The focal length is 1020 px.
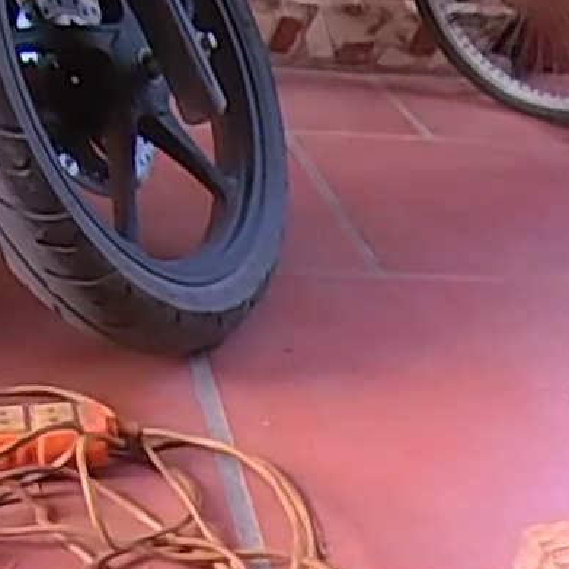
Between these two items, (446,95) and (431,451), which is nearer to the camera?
(431,451)

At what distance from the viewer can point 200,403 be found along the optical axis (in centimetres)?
93.0

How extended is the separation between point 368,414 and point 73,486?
0.300 m

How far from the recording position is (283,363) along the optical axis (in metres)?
1.011

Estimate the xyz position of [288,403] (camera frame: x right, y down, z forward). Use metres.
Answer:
(0.003, 0.111, 0.955)

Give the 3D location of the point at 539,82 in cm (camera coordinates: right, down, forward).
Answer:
(48.9, -39.2, 206.7)

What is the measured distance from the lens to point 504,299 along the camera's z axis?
4.078ft

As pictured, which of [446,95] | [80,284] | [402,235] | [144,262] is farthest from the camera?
[446,95]

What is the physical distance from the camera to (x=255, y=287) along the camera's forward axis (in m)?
1.038

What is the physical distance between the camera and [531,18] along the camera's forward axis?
2001 mm

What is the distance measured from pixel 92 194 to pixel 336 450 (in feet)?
1.078

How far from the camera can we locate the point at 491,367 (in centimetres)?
107.3

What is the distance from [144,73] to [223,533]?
0.461m

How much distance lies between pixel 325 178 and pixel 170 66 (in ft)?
1.666

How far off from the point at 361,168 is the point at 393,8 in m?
0.678

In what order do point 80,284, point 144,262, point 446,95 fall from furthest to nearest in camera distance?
1. point 446,95
2. point 144,262
3. point 80,284

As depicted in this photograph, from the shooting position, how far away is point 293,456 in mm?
882

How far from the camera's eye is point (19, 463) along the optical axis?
767 mm

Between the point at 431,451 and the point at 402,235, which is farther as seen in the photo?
the point at 402,235

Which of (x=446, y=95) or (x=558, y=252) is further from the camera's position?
(x=446, y=95)

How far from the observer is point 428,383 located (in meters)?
1.027

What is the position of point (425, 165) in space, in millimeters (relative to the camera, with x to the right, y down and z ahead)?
(217, -186, 1638)

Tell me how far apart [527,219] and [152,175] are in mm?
649
